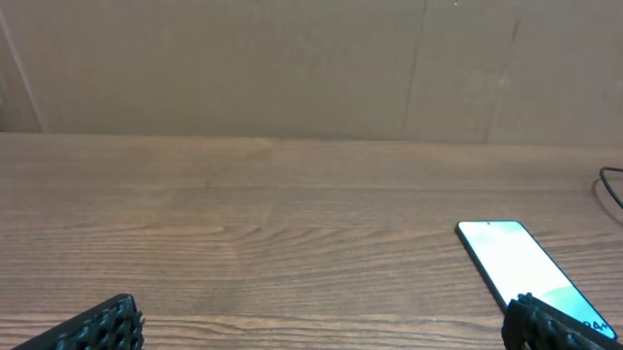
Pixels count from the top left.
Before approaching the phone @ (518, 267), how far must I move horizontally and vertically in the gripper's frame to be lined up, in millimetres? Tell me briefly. It's 192 millimetres right and 146 millimetres down.
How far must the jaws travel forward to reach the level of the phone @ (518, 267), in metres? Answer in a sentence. The approach-axis offset between the TCP and the phone @ (518, 267) is 0.205 metres.
